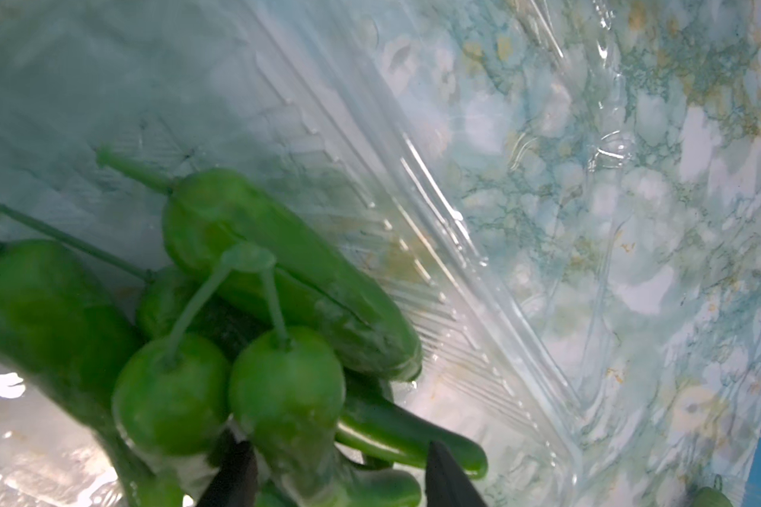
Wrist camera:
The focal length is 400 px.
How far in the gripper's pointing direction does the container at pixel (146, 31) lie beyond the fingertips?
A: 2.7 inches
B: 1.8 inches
B
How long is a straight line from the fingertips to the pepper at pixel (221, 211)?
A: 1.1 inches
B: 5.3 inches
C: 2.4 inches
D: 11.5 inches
C
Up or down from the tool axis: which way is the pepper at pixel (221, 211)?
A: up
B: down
A
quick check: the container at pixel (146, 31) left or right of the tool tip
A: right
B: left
B
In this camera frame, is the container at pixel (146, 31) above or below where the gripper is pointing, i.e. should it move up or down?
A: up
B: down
A
